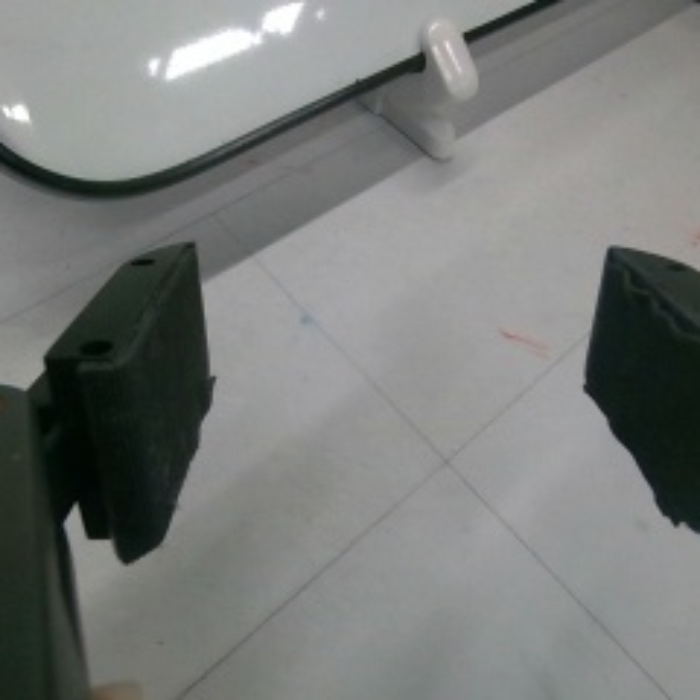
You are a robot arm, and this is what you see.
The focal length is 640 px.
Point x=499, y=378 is 0.000 m above the table.
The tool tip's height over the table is 0.047 m.
